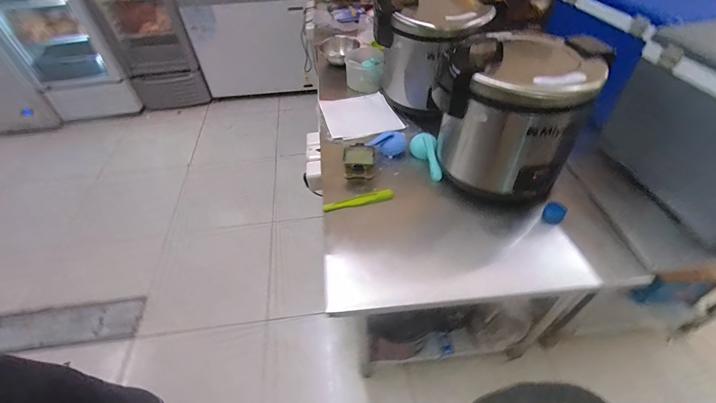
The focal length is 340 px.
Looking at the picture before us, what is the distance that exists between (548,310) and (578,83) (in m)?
0.737

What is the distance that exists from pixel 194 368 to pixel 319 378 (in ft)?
2.005

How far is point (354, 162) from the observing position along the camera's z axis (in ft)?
3.567

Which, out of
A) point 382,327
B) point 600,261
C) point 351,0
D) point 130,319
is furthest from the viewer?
point 351,0

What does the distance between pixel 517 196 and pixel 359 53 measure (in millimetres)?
1107

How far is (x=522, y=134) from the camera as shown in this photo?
919 mm

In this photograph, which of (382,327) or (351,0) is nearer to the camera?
(382,327)

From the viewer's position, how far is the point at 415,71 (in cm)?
134.3

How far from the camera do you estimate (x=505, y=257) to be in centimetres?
106.5

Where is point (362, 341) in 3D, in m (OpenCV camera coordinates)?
(0.018, 0.512, 1.243)

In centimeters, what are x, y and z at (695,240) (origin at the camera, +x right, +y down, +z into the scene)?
(83.8, 9.7, 84.3)

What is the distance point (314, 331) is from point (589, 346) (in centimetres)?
121.6

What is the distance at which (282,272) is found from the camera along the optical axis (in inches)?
77.68

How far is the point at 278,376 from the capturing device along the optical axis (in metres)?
1.575

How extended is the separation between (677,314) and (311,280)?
5.538 feet

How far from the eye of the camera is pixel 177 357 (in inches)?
64.36

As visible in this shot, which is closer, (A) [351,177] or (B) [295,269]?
(A) [351,177]

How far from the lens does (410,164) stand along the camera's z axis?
1170 millimetres

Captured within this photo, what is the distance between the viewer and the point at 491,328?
1.245 meters

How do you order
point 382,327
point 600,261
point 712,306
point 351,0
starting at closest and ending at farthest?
1. point 600,261
2. point 382,327
3. point 712,306
4. point 351,0

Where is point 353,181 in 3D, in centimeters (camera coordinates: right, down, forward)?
(-1.5, -6.7, 115.7)

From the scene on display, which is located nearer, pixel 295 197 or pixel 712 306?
pixel 712 306

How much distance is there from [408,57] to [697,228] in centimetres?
102.6
